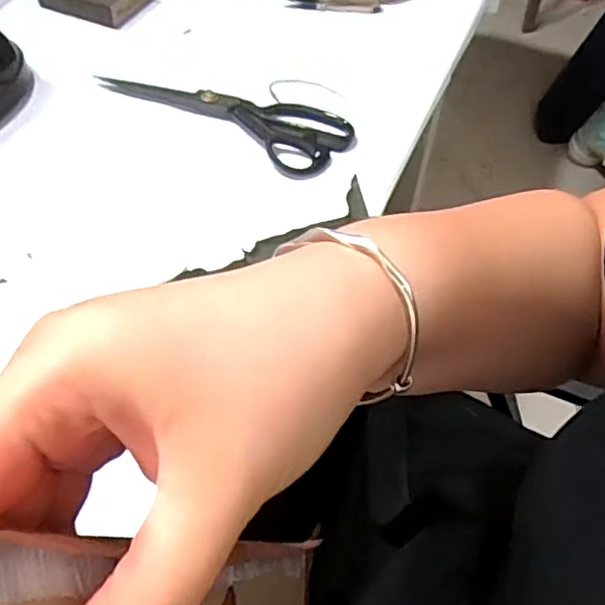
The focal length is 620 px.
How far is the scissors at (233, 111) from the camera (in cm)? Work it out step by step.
Edge pixels: (94, 76), (330, 155)
Real size across the view ≈ 22.7 cm
Size in pixels = √((330 − 94)² + (155 − 76)²) = 249 px
Distance = focal length × real size ÷ size in pixels = 620 × 22.7 ÷ 249 = 56.5 cm
